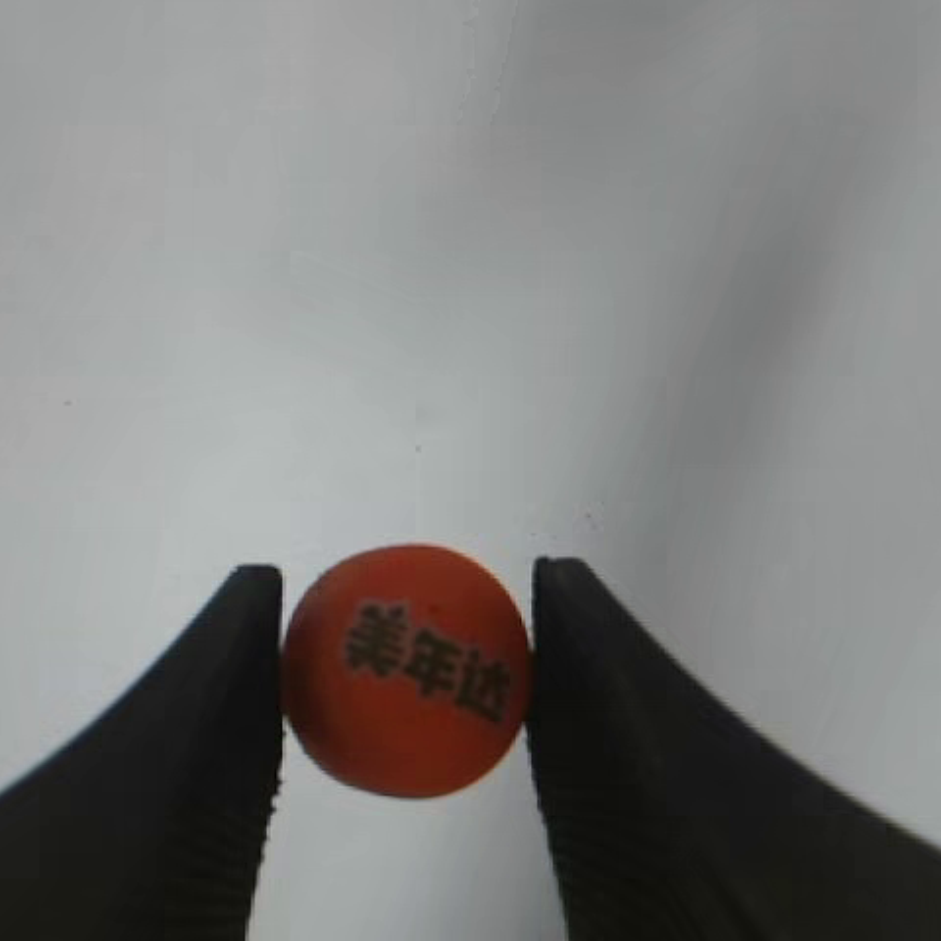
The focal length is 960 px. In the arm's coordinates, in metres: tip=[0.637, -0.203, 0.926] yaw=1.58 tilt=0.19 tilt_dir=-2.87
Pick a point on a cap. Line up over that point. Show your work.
Cap: pixel (406, 669)
Where the gripper would land: (412, 641)
Gap right in the image ~ 0.000 m
Gap up in the image ~ 0.004 m
Image right, in the arm's axes = (cos(yaw), sin(yaw)) = (cos(1.58), sin(1.58)) = (-0.009, 1.000)
Image up, in the arm's axes = (-sin(yaw), cos(yaw)) = (-1.000, -0.009)
Move = gap right * image right + gap up * image up = 0.000 * (-0.009, 1.000) + 0.004 * (-1.000, -0.009) = (-0.004, 0.000) m
Goal = tip + move = (0.637, -0.203) + (-0.004, 0.000) = (0.633, -0.203) m
Distance to move = sqrt((-0.004)**2 + 0.000**2) = 0.004 m
Already lined up (within 0.02 m)? 0.004 < 0.02, so yes
